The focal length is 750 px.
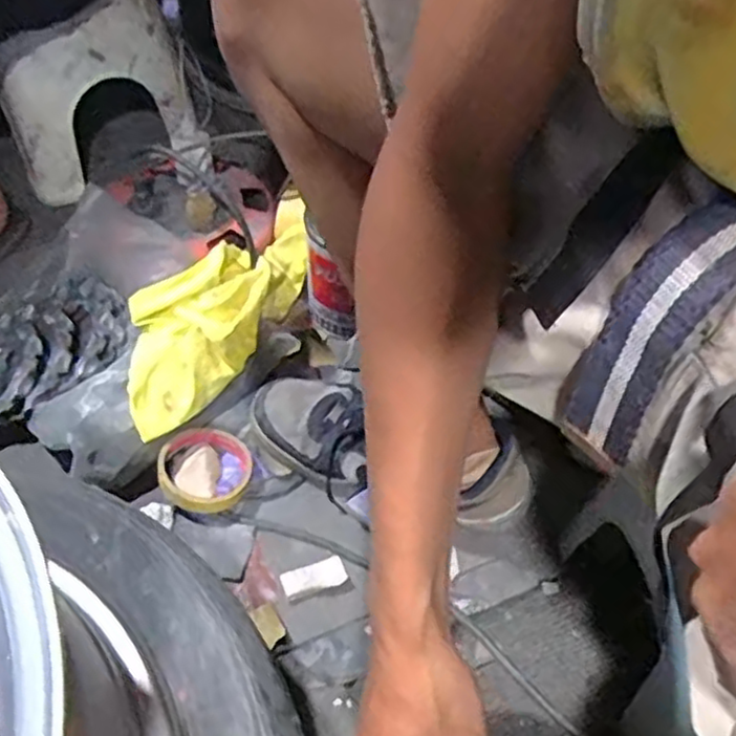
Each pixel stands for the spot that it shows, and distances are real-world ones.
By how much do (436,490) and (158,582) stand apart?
20.1 cm

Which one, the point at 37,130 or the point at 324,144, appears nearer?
the point at 324,144

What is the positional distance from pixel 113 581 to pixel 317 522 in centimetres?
24.4

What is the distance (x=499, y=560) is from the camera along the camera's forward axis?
662 mm

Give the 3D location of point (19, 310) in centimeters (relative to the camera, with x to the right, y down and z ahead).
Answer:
(-36.7, -5.9, 77.2)

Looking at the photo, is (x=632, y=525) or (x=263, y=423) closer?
(x=632, y=525)

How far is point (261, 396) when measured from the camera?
0.71m

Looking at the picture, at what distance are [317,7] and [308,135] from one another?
7.5 cm

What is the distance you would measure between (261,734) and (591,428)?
24.8cm

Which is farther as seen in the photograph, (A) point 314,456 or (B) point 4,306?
(B) point 4,306

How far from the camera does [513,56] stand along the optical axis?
31.8 centimetres

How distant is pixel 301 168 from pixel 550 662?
0.42 metres

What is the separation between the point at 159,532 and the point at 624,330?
0.33 m

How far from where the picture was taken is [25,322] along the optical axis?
2.476 feet

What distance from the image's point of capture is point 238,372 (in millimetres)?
719

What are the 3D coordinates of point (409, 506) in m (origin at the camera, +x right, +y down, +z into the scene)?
(0.021, 0.071, 0.379)

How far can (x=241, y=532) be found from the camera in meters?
0.67

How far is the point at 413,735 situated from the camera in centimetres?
36.9

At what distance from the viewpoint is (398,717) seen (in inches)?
14.63

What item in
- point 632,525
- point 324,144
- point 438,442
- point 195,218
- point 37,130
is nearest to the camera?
point 438,442

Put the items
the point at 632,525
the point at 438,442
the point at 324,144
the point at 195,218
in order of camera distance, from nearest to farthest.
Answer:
1. the point at 438,442
2. the point at 324,144
3. the point at 632,525
4. the point at 195,218

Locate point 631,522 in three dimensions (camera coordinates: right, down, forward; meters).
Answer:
(0.188, 0.112, 0.543)

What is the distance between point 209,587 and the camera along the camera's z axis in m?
0.47
